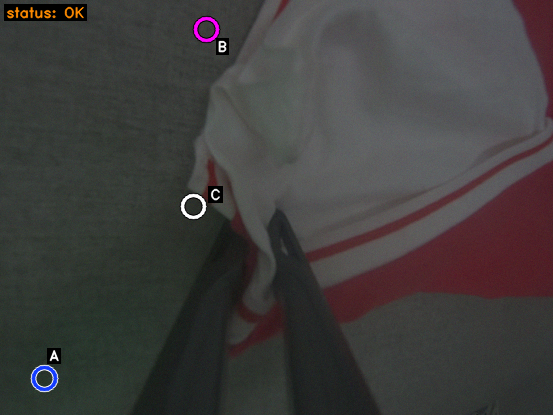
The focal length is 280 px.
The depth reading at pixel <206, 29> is 0.079 m.
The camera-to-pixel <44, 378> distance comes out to 0.079 m.
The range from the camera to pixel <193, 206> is 0.086 m.
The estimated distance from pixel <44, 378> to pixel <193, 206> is 0.067 m.
